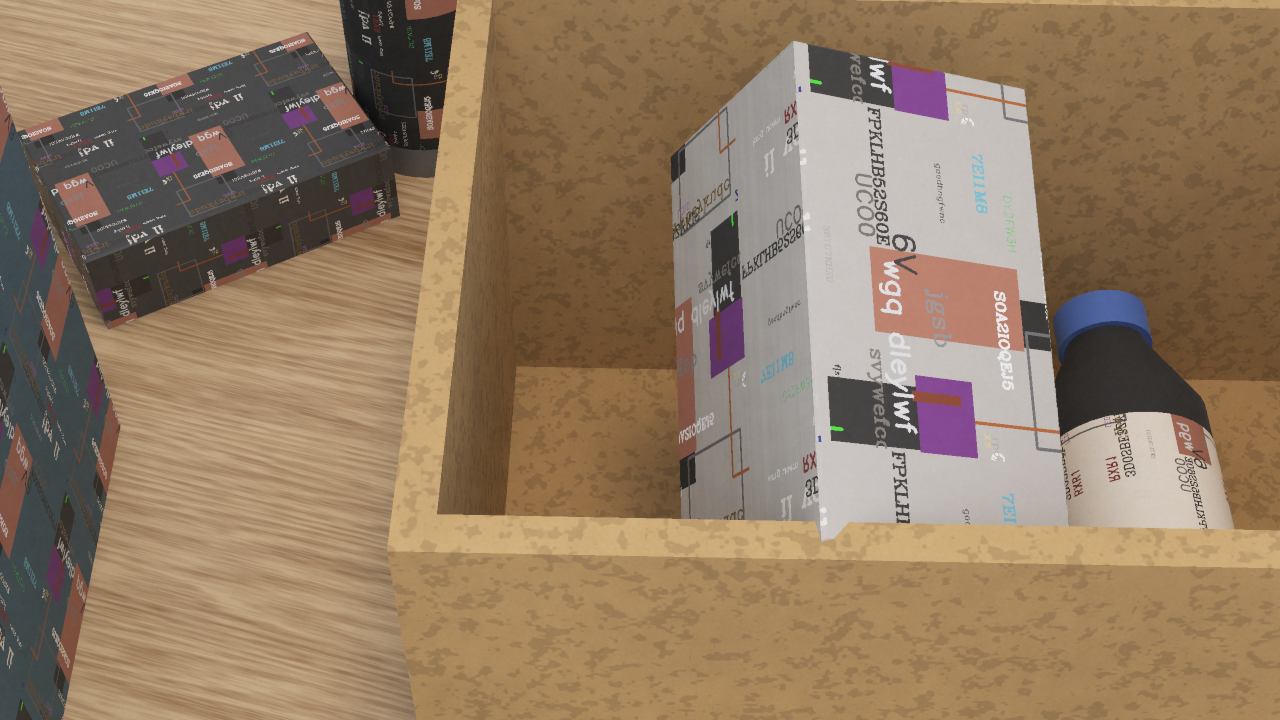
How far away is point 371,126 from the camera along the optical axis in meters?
0.65

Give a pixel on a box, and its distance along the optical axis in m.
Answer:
(210, 177), 0.631 m

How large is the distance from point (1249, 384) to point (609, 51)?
27.3 cm

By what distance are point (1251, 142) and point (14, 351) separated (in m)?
0.38

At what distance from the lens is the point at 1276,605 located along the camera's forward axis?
0.38 metres

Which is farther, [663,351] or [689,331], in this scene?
[663,351]

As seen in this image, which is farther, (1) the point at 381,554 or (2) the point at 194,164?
(2) the point at 194,164

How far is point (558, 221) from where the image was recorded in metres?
0.56

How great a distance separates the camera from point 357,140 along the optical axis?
645mm

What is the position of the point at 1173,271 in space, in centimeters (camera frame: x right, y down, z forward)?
(17.9, -3.0, 57.7)

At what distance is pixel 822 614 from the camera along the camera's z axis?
38.7 cm

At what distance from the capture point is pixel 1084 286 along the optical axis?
58.4 cm

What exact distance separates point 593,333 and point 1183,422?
20.3cm

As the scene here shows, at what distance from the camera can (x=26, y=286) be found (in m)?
0.50

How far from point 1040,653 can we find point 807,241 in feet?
0.36

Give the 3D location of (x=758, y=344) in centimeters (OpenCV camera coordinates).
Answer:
(2.8, -0.4, 41.1)

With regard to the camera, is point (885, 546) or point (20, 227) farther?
point (20, 227)

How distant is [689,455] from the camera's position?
17.29 inches
